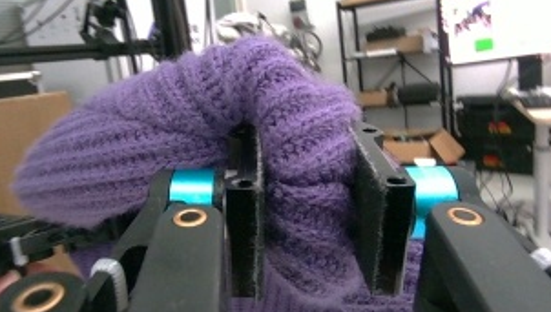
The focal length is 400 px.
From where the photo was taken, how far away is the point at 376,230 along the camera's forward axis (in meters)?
0.084

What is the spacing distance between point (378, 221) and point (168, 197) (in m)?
0.044

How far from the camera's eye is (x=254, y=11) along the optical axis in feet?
11.490

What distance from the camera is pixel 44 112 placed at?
158.0cm

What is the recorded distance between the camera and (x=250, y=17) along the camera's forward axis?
2.817 m

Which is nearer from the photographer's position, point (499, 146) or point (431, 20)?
point (499, 146)

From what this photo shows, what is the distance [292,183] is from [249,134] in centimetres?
2.3

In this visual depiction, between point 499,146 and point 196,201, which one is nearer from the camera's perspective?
point 196,201

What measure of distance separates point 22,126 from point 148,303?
177.0 cm

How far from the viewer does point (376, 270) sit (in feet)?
0.286

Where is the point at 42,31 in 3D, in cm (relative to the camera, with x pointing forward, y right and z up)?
(207.1, -126.4, 67.4)

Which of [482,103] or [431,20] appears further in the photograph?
[431,20]

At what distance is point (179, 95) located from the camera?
0.116 m

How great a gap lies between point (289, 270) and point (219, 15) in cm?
352.0

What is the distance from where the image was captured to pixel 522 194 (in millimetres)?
2225

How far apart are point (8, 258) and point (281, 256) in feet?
0.453

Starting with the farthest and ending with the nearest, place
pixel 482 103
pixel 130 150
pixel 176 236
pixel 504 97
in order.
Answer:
pixel 482 103, pixel 504 97, pixel 130 150, pixel 176 236

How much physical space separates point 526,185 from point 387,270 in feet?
8.714

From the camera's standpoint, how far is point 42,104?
5.171ft

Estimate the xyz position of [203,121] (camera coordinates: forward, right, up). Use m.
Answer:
(0.115, -0.021, 0.010)

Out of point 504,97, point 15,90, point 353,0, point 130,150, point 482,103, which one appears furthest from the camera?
point 353,0

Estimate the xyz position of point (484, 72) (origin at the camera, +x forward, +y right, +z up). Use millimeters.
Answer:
(2754, 1439, 581)

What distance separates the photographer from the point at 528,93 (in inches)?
57.33
